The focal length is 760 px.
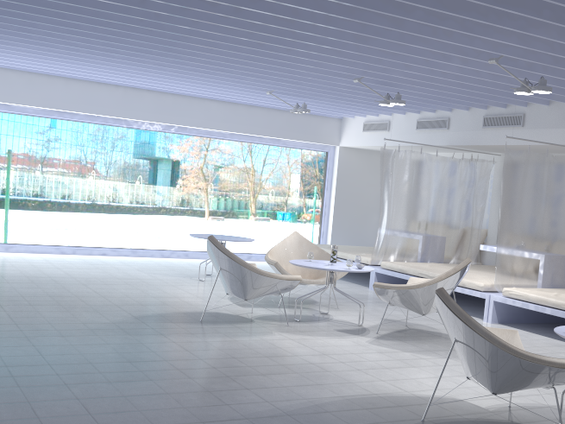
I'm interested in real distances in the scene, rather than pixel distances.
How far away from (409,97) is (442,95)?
2.29 feet

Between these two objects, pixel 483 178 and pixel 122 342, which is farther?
pixel 483 178

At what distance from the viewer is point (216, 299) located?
8.05 m

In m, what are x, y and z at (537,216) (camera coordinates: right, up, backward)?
(2.79, -0.05, -8.20)

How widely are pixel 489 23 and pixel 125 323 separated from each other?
3674 mm

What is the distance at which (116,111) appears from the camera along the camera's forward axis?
11.1m

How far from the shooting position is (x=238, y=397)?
441cm

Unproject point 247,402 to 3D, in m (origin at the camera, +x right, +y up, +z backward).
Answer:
(-0.20, -1.08, -4.32)

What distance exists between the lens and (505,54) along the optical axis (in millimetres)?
6109

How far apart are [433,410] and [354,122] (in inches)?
333

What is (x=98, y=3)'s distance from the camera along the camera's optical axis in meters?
6.01

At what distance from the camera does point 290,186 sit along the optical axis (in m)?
14.5

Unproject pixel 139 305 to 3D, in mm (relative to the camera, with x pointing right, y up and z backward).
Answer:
(-1347, -881, -7293)

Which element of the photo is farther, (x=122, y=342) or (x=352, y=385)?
(x=122, y=342)

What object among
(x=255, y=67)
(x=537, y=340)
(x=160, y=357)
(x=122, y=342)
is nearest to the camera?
(x=160, y=357)

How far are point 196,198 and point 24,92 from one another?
390cm

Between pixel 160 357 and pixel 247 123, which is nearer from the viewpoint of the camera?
pixel 160 357

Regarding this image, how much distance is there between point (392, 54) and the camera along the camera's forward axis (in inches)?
270

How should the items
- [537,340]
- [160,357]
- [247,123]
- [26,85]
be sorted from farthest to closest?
[247,123] > [26,85] > [537,340] > [160,357]

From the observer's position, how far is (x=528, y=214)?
8146mm

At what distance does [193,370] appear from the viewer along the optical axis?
16.3 feet

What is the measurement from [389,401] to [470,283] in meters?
3.96

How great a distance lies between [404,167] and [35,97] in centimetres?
504
